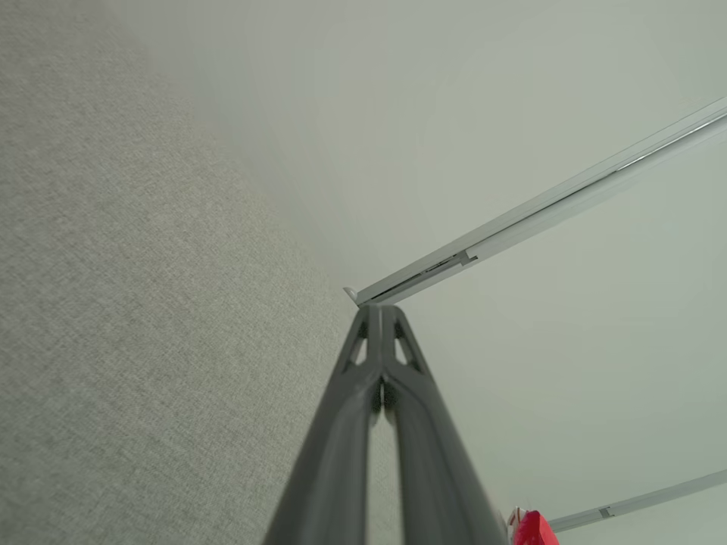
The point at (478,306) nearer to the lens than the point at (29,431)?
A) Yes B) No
B) No
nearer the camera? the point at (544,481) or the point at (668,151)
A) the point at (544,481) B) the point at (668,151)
B) the point at (668,151)
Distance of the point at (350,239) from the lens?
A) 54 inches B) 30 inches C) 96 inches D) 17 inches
B) 30 inches
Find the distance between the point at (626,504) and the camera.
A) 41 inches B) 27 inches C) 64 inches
A) 41 inches
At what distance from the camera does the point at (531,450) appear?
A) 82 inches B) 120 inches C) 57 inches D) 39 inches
D) 39 inches
